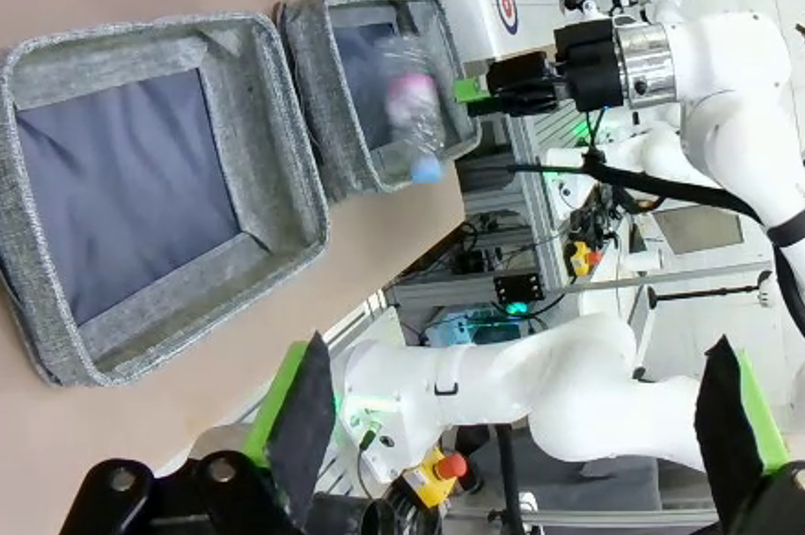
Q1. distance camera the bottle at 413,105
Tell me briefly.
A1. Roughly 846 mm.

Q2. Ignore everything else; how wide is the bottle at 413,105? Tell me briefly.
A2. 67 mm wide.

